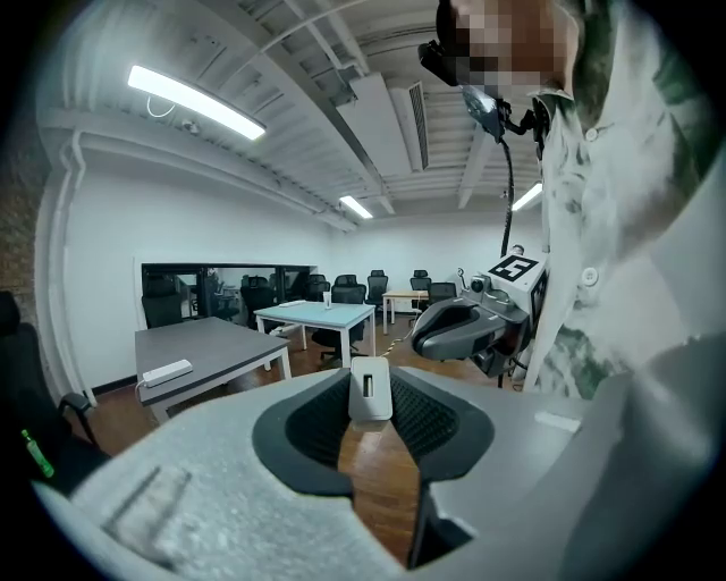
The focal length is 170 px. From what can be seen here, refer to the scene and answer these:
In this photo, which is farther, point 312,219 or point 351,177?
point 312,219

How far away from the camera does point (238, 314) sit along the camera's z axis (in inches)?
94.25

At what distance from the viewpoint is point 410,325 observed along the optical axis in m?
3.266

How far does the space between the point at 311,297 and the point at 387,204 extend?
2437 millimetres

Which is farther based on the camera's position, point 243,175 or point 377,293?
point 377,293

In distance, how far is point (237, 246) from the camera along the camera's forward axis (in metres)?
2.183

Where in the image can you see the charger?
[369,389]

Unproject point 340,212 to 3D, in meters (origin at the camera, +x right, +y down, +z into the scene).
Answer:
(-0.577, -1.770, 3.808)

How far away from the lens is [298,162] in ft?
6.992

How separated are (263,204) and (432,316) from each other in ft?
10.844

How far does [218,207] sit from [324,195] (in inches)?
79.97

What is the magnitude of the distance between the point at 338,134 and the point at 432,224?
2.912 meters

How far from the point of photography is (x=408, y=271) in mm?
3918

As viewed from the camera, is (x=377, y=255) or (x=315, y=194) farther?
(x=377, y=255)

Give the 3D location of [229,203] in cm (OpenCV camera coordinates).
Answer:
(-197.4, -122.8, 195.6)

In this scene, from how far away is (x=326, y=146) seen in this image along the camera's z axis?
184.9 cm

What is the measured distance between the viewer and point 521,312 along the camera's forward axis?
0.489 ft

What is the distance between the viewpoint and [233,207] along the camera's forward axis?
2018 mm
